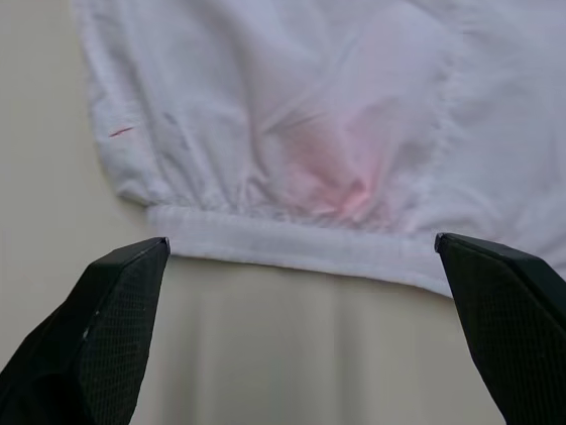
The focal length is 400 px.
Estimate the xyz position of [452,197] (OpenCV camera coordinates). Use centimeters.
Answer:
(8.7, -0.8, 20.8)

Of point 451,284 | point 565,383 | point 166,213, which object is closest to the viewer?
point 565,383

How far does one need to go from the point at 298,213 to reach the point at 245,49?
85mm

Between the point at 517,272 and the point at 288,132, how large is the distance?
131 mm

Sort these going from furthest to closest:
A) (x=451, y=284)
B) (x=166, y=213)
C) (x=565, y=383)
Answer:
1. (x=166, y=213)
2. (x=451, y=284)
3. (x=565, y=383)

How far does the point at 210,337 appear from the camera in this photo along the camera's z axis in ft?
0.592

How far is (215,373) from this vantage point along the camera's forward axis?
0.586 ft

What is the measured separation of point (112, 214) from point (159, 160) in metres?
0.033

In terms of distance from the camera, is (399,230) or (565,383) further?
(399,230)

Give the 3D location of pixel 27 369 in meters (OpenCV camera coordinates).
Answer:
(-0.036, 0.022, 0.054)

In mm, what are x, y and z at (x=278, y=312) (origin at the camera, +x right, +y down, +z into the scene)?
(-2, 48, 190)

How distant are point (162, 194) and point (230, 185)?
31mm

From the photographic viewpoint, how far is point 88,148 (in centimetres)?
17.8

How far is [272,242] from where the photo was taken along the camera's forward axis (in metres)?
0.189

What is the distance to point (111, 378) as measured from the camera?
0.065m

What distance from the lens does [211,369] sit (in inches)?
7.03

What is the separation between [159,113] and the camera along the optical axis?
0.185 meters

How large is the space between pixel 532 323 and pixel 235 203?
0.444ft

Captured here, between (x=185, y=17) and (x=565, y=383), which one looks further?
(x=185, y=17)

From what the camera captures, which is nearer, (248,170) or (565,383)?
(565,383)

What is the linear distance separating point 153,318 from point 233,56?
0.145 meters

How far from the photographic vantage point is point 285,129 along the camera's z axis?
188 mm

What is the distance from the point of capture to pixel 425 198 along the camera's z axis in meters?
0.204
